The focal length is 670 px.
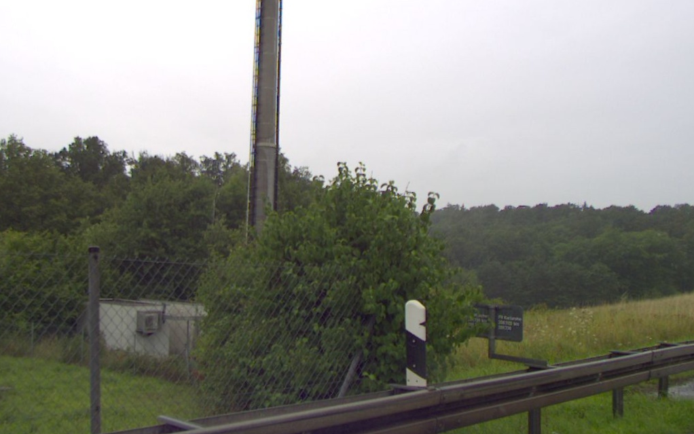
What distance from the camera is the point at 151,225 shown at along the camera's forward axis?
137ft

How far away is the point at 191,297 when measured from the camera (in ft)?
34.7

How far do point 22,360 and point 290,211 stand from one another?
25412mm

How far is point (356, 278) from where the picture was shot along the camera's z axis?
5.67 m

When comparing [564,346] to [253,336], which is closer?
[253,336]

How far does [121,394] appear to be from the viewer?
920 inches

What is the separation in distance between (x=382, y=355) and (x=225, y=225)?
3806cm

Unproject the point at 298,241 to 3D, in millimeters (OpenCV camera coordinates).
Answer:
(-469, 223, 6478)

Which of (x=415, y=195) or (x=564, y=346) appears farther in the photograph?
(x=564, y=346)

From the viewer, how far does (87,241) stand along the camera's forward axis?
39384 millimetres

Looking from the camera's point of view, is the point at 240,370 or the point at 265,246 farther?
the point at 240,370

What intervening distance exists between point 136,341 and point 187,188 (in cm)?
1362

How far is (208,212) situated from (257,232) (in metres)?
37.5

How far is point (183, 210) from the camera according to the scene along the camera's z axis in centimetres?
4733

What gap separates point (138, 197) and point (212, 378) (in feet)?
123

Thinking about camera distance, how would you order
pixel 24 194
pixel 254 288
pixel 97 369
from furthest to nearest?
pixel 24 194
pixel 97 369
pixel 254 288

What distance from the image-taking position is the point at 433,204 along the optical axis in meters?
6.15

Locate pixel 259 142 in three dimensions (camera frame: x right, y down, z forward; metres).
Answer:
(-5.15, -4.20, 39.77)

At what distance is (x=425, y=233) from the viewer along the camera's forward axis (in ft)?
20.9

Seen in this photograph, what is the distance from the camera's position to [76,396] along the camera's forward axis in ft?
73.2

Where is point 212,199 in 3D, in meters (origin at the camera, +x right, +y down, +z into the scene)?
(-8.73, -1.14, 43.42)

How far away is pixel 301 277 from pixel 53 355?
84.8 feet

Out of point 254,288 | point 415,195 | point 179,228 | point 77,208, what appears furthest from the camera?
point 77,208
